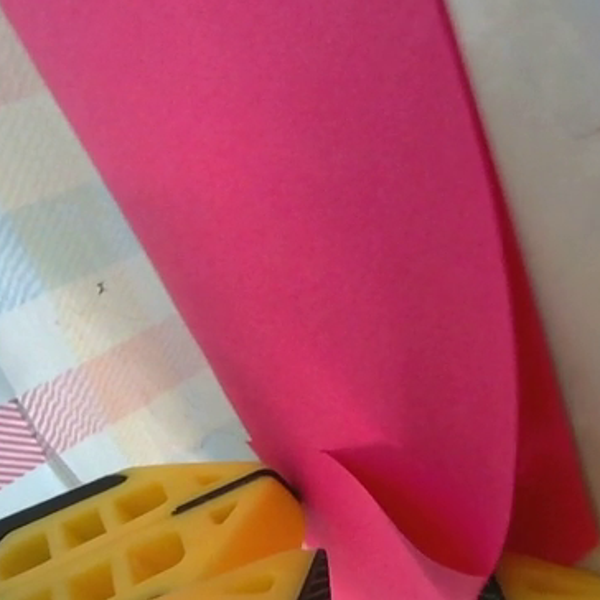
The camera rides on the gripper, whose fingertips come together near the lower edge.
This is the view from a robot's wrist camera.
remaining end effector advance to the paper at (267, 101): 0.7 in.
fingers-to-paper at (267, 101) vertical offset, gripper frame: 2.5 in up.
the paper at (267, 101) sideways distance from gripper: 0.7 in left.
